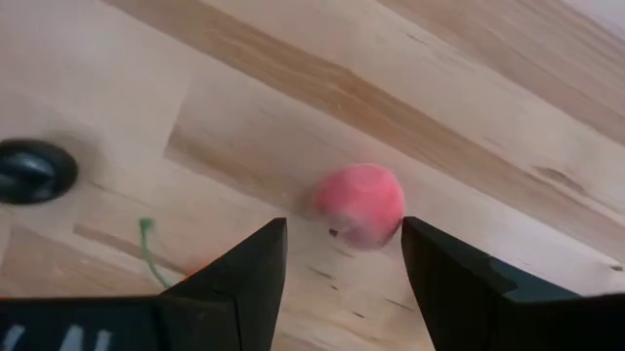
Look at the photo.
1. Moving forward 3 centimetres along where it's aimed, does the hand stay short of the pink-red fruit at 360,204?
no
